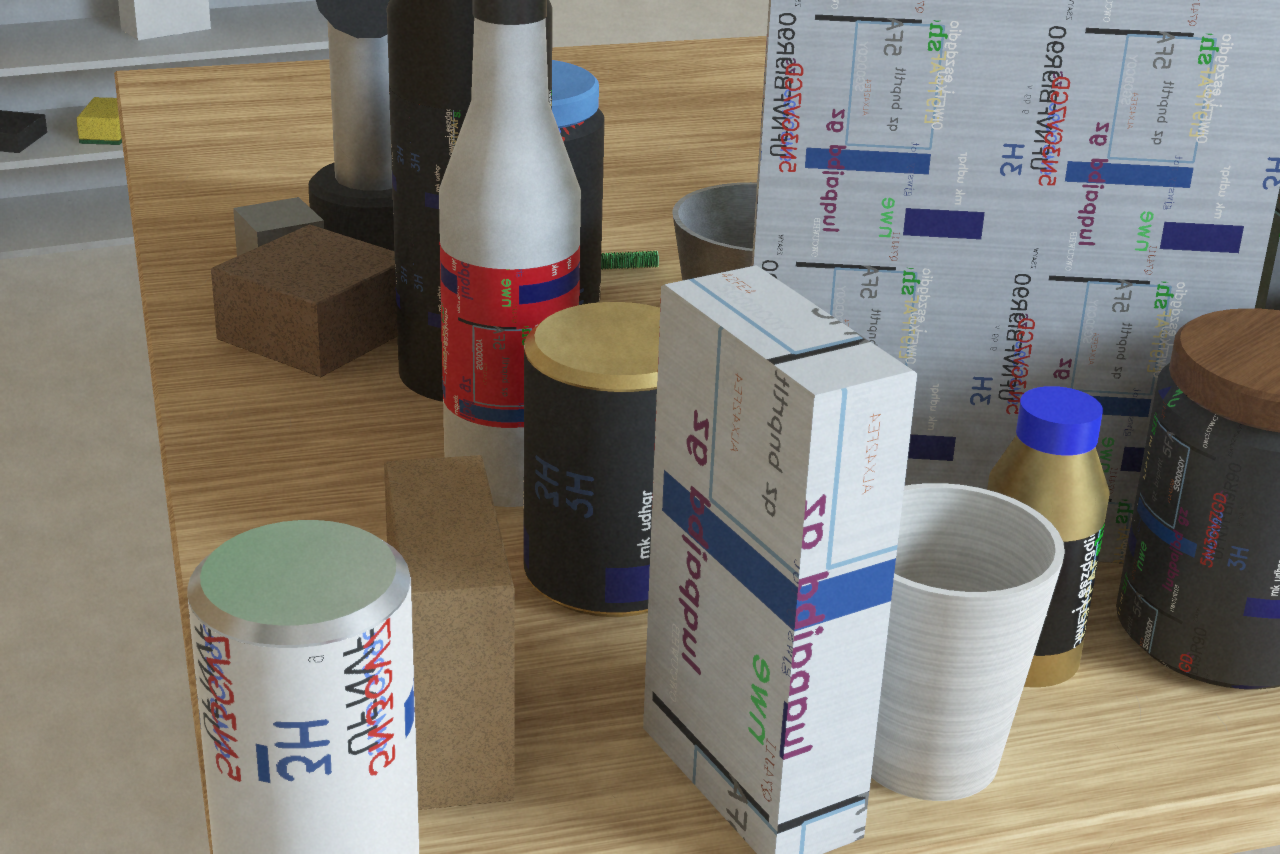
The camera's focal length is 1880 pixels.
estimated 3D distance, pixel (909,260) to the bottle at (503,240):
17 cm
sensor-to-pixel (909,260) distance:
75 cm
nearest pick (pixel (688,255), pixel (662,710)):
pixel (662,710)
distance camera to the box at (456,628):
62 cm
depth order the bottle at (503,240) vs pixel (337,31) - farther:
pixel (337,31)
